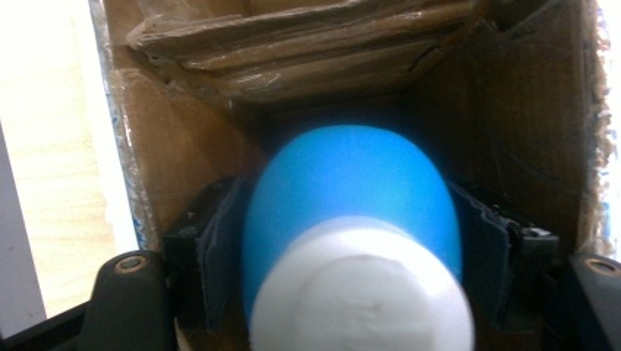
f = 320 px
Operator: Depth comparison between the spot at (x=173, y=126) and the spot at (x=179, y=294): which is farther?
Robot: The spot at (x=173, y=126)
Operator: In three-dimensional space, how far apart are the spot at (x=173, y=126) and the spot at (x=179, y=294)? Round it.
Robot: 5 centimetres
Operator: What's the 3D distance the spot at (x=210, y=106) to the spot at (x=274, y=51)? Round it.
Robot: 3 centimetres
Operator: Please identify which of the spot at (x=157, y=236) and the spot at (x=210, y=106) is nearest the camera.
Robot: The spot at (x=157, y=236)
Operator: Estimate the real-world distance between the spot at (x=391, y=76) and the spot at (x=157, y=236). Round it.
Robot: 13 centimetres
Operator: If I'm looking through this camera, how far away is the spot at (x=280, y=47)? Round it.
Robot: 10 centimetres
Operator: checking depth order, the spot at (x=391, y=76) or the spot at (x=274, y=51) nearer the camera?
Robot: The spot at (x=274, y=51)
